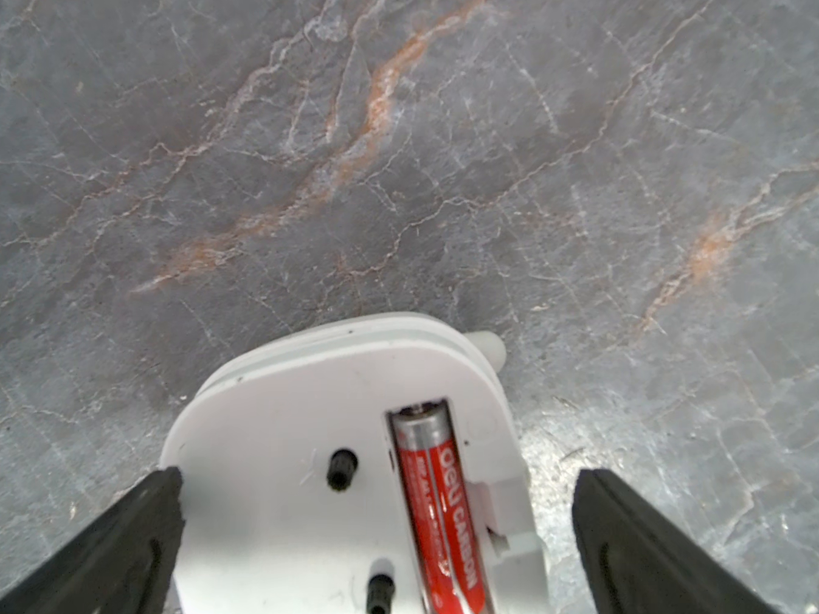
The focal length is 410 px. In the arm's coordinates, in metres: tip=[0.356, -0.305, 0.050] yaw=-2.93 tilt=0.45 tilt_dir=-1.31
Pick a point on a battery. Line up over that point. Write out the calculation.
Battery: at (428, 455)
Where the gripper would land: (371, 495)
Gap right in the image ≈ 0.013 m
Gap up in the image ≈ 0.009 m
Image right, in the arm's axes = (cos(yaw), sin(yaw)) = (cos(-2.93), sin(-2.93)) = (-0.978, -0.210)
Image up, in the arm's axes = (-sin(yaw), cos(yaw)) = (0.210, -0.978)
Move = gap right × image right + gap up × image up = 0.013 × (-0.978, -0.210) + 0.009 × (0.210, -0.978) = (-0.011, -0.012) m
Goal = tip + move = (0.356, -0.305) + (-0.011, -0.012) = (0.345, -0.317) m
Length of the move = √((-0.011)² + (-0.012)²) = 0.016 m
Lined up already (within 0.02 m)? 0.016 < 0.02, so yes
